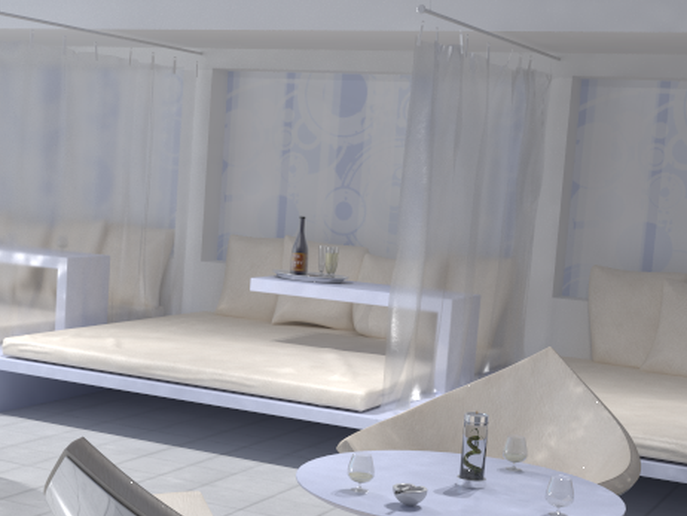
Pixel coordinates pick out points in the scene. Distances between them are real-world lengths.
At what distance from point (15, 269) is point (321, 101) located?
2.30 metres

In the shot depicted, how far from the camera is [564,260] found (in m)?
7.41

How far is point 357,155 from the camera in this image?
7.91 m

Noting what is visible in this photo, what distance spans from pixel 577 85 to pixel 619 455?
348 cm

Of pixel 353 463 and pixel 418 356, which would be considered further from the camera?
pixel 418 356

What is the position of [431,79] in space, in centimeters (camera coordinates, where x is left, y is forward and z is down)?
(-35, 546, -72)

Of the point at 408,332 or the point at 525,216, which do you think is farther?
the point at 525,216

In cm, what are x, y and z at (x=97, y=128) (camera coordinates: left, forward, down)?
(134, 716, -71)

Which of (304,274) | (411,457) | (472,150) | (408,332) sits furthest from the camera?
(304,274)

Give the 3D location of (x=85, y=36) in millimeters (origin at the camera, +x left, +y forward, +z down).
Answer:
(1514, 7703, -1300)

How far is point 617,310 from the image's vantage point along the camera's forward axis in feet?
23.0

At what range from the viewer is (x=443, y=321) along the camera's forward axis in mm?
6015

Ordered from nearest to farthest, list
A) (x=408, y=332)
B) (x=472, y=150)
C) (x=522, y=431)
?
(x=522, y=431), (x=408, y=332), (x=472, y=150)

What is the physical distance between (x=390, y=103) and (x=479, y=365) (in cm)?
202

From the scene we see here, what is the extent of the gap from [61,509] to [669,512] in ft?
11.3

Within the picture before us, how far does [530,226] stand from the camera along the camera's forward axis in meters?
7.03

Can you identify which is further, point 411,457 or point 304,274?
point 304,274

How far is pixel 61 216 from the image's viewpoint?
6.96 meters

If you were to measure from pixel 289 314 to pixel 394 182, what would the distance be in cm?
100

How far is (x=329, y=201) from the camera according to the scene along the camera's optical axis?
7.99 metres

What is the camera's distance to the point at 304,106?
8046mm

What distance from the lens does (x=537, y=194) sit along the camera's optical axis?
7.02 metres

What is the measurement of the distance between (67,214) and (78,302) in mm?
485
